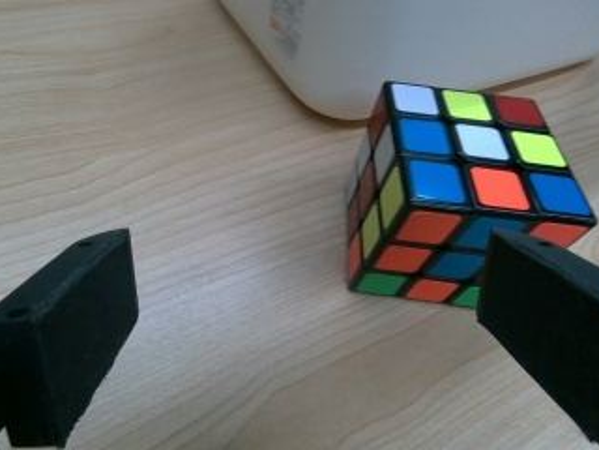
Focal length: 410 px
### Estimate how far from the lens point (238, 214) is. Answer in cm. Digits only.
16.9

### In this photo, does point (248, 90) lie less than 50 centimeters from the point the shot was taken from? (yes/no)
yes

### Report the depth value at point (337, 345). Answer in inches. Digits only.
5.7

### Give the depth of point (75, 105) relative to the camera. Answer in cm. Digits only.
18.9

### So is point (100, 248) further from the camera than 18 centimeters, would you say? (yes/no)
no

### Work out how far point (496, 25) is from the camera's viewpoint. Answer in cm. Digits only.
19.2

